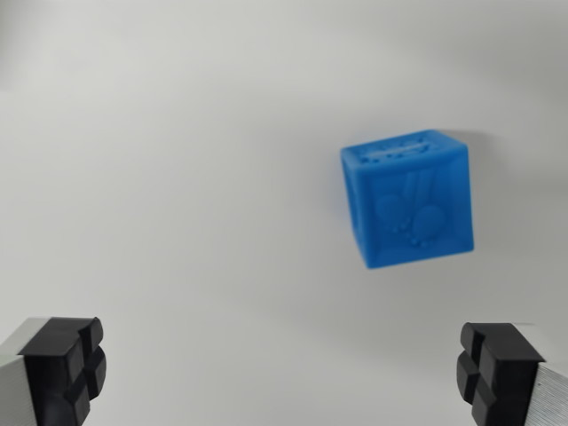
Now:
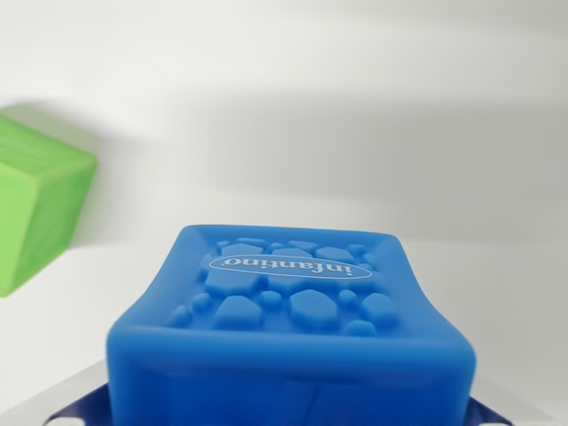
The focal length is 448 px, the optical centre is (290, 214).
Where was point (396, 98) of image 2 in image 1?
[262, 16]
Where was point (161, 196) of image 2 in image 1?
[35, 55]
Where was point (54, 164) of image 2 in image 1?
out of view
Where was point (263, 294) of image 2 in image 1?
moved
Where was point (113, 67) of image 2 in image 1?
out of view
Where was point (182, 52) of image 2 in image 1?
out of view
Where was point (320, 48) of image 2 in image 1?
out of view
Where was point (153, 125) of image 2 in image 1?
out of view
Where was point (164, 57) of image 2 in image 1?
out of view
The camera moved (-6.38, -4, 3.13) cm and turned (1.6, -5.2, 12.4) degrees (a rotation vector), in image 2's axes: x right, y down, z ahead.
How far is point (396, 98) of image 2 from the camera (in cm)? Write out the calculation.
In image 1: (262, 16)
Lens distortion: small
Corrected for the turn = (262, 16) rotated by (-1.6, 5.2, -12.4) degrees = (263, 38)
Disparity in x = 263 - 396 = -133 px
Pixels from centre = 263 - 290 = -27 px
Depth = (focal length * move right - pixels from centre * move ahead) / disparity = (448 * (-6.38) - (-27) * 3.13) / (-133) = (-2858.24 - (-84.51)) / (-133) = -2773.73 / (-133) = 20.9 cm
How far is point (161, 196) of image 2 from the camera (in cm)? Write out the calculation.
In image 1: (35, 55)
Lens distortion: small
Corrected for the turn = (35, 55) rotated by (-1.6, 5.2, -12.4) degrees = (63, 127)
Disparity in x = 63 - 161 = -98 px
Pixels from centre = 63 - 290 = -227 px
Depth = (focal length * move right - pixels from centre * move ahead) / disparity = (448 * (-6.38) - (-227) * 3.13) / (-98) = (-2858.24 - (-710.51)) / (-98) = -2147.73 / (-98) = 21.9 cm
